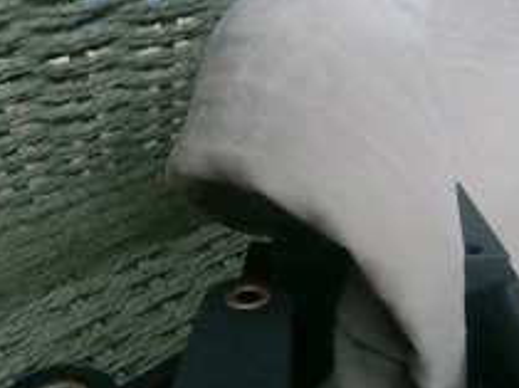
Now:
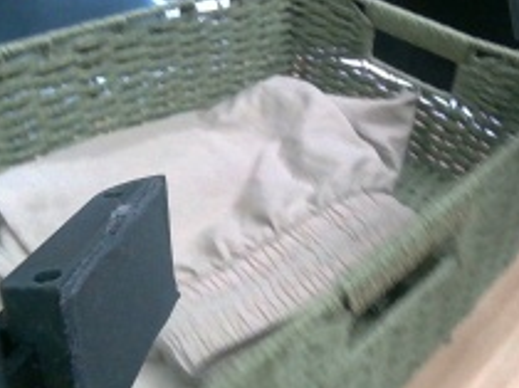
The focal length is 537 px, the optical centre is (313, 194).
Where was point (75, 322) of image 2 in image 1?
on the gripper
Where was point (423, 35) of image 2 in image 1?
out of view
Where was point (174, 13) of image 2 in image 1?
out of view
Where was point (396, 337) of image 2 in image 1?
out of view
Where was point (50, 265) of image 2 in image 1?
on the gripper
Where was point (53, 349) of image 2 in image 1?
on the gripper
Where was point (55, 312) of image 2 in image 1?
on the gripper
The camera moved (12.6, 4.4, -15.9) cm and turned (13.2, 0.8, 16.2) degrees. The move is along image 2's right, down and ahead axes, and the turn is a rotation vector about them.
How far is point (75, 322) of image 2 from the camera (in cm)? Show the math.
In image 1: it moves with the camera, so can't triangulate
Depth by eye: about 6.6 cm
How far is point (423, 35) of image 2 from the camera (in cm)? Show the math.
In image 1: out of view, so can't triangulate
Depth by eye: about 37.7 cm
